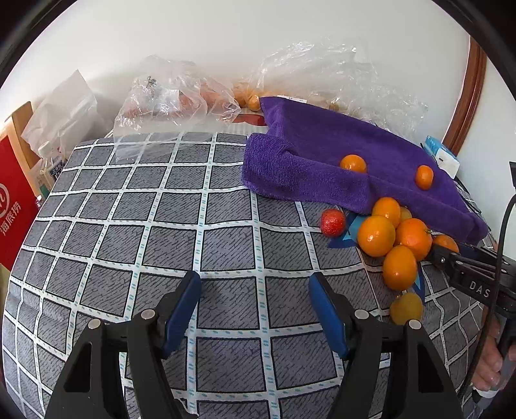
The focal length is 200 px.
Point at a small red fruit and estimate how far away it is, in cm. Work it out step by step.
Position in the image: (332, 219)
Edges: (332, 208), (332, 237)
Apparent span = 237 − 208 = 29 px
Real span ≈ 2.2 cm
Distance from the camera = focal length × real span / apparent span = 200 × 2.2 / 29 = 15.2 cm
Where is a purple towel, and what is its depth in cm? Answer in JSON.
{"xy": [291, 162], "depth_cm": 15.4}
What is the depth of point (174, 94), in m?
0.231
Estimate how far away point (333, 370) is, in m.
0.086
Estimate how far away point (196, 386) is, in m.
0.075
